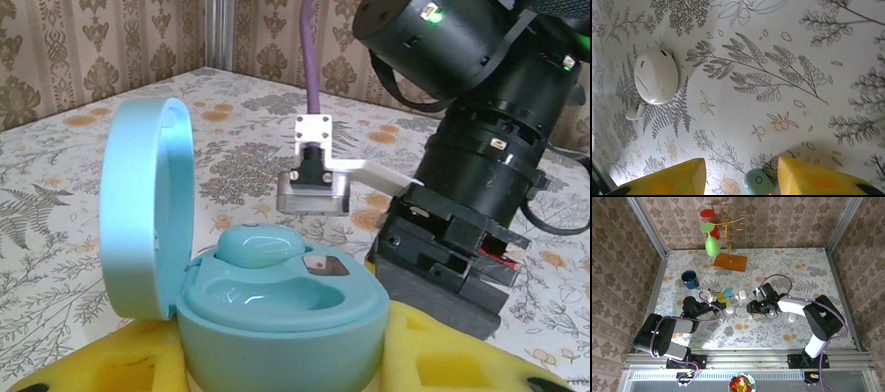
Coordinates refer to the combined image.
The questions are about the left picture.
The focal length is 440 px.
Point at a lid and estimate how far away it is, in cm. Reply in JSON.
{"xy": [147, 203], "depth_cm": 6.7}
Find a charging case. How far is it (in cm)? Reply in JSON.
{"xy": [275, 339], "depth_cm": 6.6}
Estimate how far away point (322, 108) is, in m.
0.70
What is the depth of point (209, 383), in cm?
7.2
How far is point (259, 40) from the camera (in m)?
0.86
